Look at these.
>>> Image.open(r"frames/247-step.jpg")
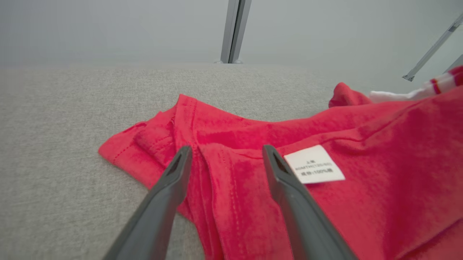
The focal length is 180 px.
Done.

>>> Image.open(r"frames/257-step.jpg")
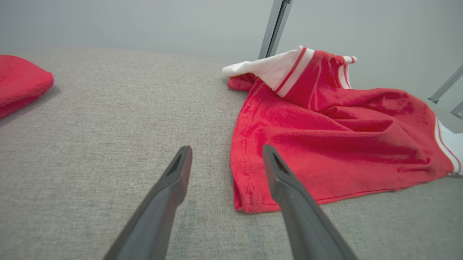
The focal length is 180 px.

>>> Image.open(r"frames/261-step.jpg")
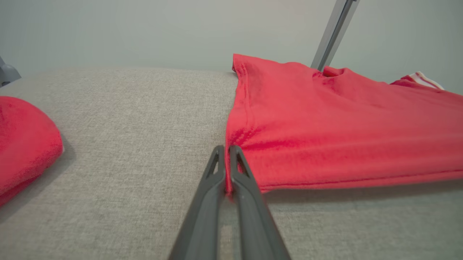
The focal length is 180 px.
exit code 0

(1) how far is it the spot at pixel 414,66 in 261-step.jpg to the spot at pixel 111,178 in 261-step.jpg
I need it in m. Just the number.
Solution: 0.838
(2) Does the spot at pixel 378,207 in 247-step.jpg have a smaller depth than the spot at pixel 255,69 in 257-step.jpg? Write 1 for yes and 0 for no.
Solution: 1
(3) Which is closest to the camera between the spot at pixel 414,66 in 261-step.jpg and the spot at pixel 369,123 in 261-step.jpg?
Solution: spot at pixel 369,123 in 261-step.jpg
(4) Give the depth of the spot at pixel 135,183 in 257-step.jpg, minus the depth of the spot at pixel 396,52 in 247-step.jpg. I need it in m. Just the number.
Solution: -0.603
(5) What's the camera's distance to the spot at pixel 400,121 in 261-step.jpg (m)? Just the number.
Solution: 0.166
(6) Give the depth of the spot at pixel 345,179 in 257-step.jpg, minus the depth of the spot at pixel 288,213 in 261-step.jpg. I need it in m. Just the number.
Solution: 0.055
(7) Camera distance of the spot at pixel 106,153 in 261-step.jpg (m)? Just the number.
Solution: 0.138
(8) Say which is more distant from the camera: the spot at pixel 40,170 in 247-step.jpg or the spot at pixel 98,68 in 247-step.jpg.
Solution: spot at pixel 98,68 in 247-step.jpg
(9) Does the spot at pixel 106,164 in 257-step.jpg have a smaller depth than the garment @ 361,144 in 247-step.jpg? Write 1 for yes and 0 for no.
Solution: 0
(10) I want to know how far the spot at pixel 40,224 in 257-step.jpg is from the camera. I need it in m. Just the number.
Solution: 0.111
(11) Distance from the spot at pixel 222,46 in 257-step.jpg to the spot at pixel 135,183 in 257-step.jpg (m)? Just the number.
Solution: 0.576
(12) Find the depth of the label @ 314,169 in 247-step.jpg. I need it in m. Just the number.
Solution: 0.102
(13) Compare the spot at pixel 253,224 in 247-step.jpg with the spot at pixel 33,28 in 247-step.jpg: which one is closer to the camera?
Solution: spot at pixel 253,224 in 247-step.jpg
